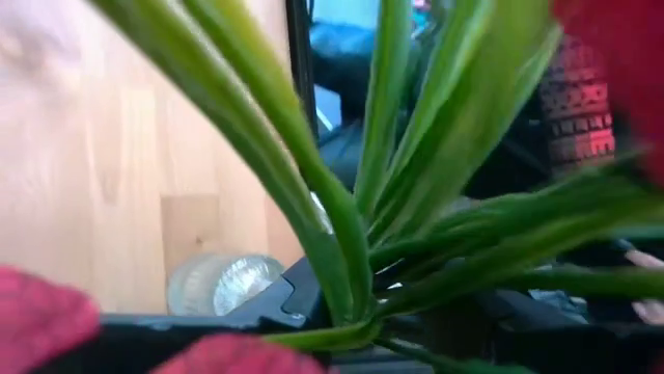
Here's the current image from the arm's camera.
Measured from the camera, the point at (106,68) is 0.27m away.
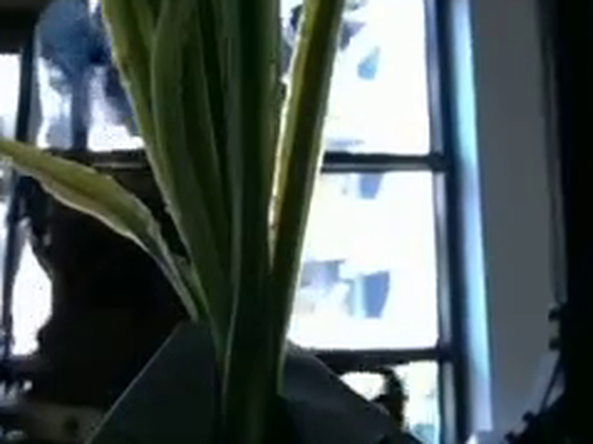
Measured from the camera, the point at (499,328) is 3.44m away.
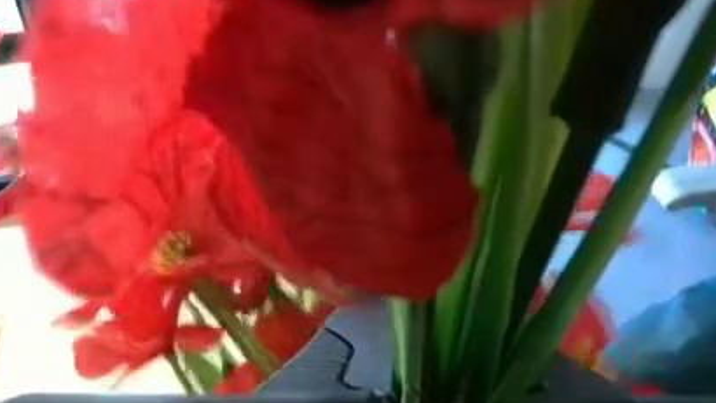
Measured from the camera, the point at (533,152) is 0.07m away.
